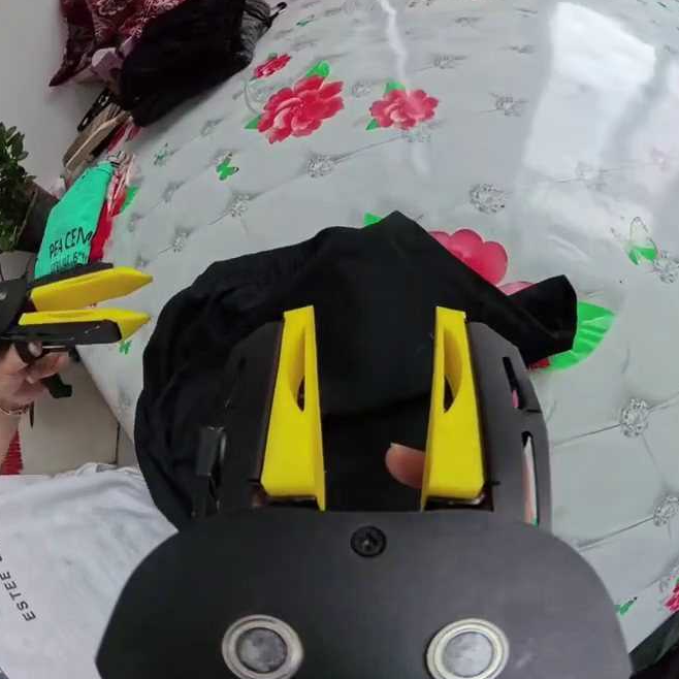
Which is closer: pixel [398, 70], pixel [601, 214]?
Pixel [601, 214]
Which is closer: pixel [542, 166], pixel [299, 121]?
Pixel [542, 166]
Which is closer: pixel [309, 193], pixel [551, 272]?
Pixel [551, 272]
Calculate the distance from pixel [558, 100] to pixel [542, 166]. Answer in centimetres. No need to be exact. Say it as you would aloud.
Fifteen centimetres
